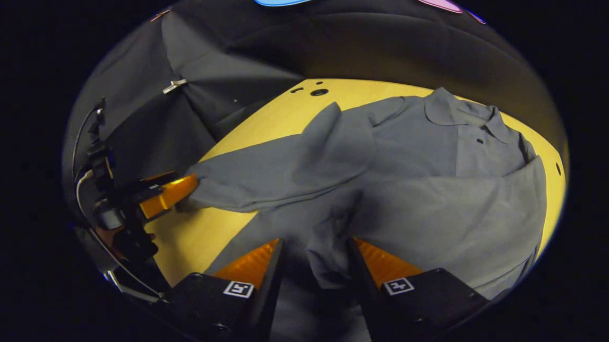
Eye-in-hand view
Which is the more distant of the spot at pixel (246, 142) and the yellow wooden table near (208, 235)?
the spot at pixel (246, 142)
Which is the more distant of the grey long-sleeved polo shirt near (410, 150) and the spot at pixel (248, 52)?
the spot at pixel (248, 52)
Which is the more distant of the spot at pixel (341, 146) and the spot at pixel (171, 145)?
the spot at pixel (171, 145)
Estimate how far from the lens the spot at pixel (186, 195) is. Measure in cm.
25.6 centimetres
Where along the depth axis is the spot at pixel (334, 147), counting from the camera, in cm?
25.4 centimetres
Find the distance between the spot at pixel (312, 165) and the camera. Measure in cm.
24.1 centimetres
